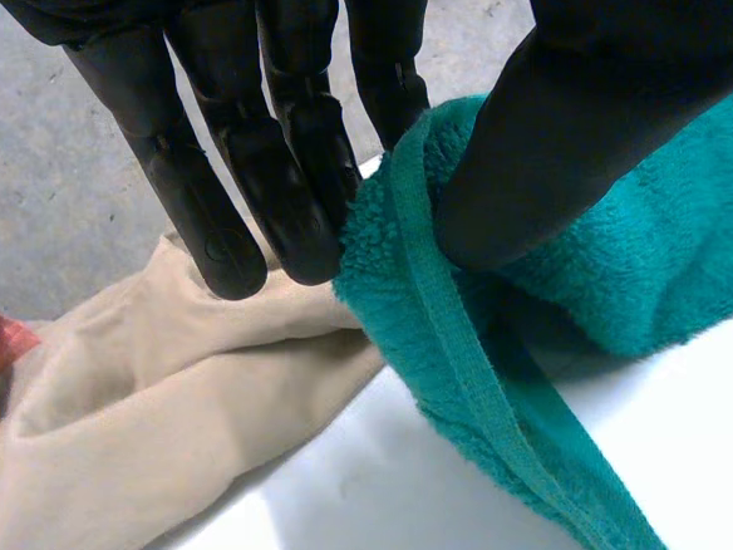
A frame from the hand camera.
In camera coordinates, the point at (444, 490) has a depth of 6.7 inches.
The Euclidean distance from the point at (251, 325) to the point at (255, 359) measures 0.7 inches.
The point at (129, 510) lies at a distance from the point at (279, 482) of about 2.2 inches.
